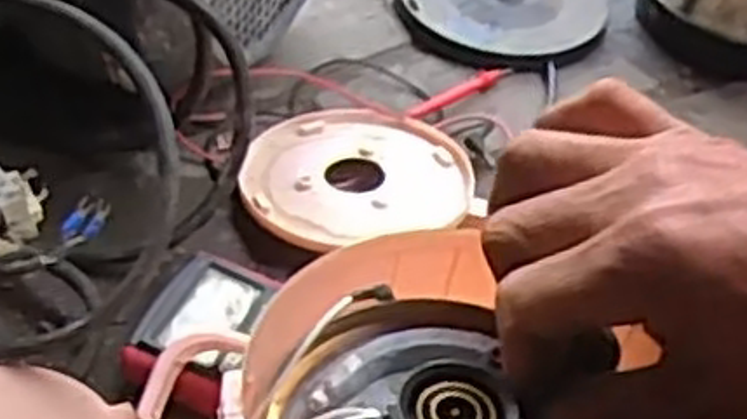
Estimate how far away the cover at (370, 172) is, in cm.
69.6
